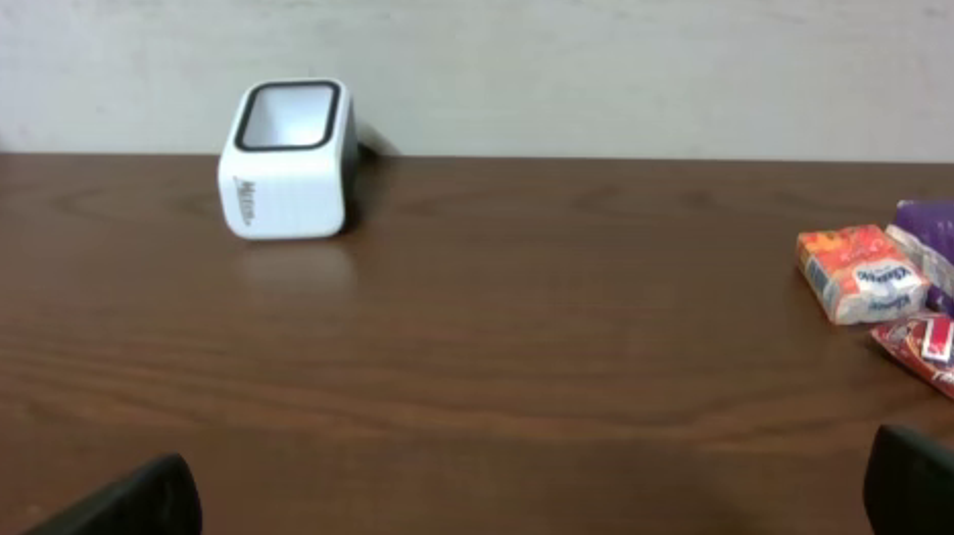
Operator: how far is the orange pack in front of gripper along the direction its pointing
A. 0.190 m B. 0.268 m
Robot: B. 0.268 m
Operator: Which way should the end effector shift to line up with the orange pack, left or right?
A. right B. left
Robot: A. right
